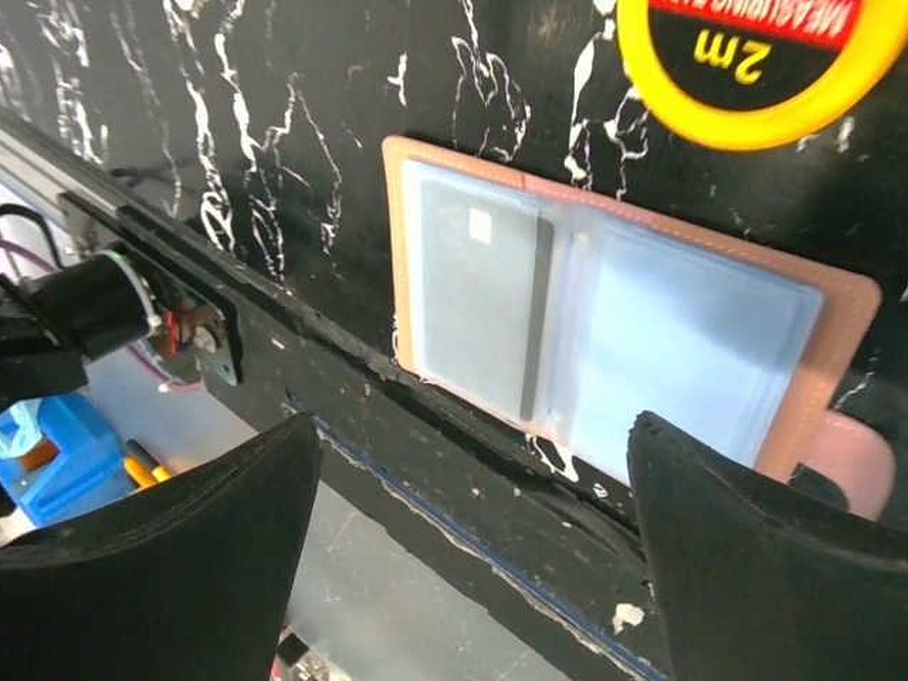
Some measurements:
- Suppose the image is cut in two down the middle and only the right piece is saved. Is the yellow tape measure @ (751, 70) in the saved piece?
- yes
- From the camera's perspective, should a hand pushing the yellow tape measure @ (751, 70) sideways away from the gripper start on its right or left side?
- left
